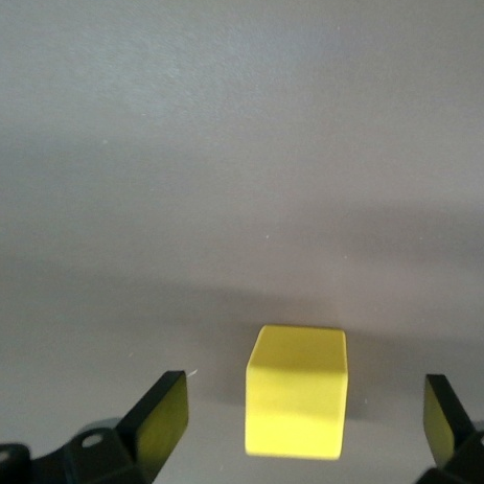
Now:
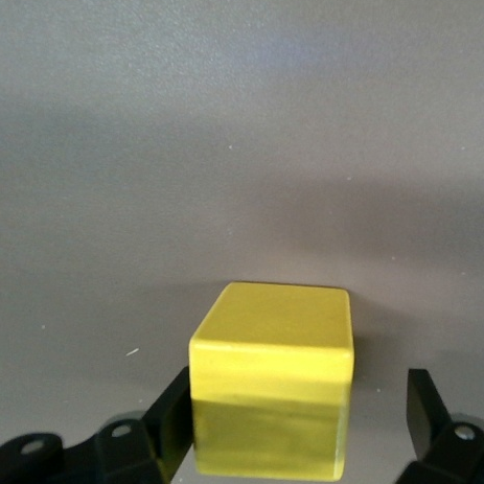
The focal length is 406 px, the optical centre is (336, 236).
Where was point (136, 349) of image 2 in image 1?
[195, 371]
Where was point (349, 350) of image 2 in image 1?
[345, 373]
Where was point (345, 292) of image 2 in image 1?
[342, 331]
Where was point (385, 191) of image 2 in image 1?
[371, 266]
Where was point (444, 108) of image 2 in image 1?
[410, 213]
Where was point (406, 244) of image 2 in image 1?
[385, 300]
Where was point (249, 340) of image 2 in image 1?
[282, 367]
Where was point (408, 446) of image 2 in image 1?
[388, 444]
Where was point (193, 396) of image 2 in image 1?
[247, 403]
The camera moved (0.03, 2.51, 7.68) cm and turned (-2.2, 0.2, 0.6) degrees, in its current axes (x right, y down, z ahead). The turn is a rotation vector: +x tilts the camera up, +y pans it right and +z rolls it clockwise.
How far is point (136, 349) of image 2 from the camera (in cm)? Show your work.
Same point in image 1: (195, 371)
Lens distortion: small
With the camera's turn undone = (195, 371) rotated by (2.2, -0.2, -0.6) degrees = (196, 356)
Disparity in x = 196 - 136 = 60 px
Pixels from centre = 196 - 336 = -140 px
Depth = (focal length * move right - pixels from centre * move ahead) / disparity = (406 * 0.03 - (-140) * 7.68) / 60 = (12.18 - (-1075.2)) / 60 = 1087.38 / 60 = 18.1 cm
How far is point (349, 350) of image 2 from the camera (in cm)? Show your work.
Same point in image 1: (345, 373)
Lens distortion: small
With the camera's turn undone = (345, 373) rotated by (2.2, -0.2, -0.6) degrees = (345, 356)
Disparity in y = 356 - 350 = 6 px, too small to triangulate
Depth: about 12.6 cm
